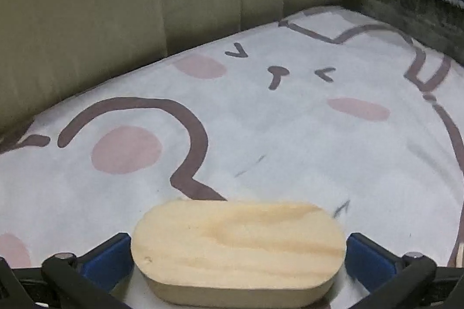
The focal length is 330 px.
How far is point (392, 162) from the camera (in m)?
0.193
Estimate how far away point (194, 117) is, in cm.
22.4
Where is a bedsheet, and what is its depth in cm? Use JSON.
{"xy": [284, 121], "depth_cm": 22.2}
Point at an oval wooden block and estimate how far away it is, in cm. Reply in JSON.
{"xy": [238, 250], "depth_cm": 12.8}
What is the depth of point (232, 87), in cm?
24.9
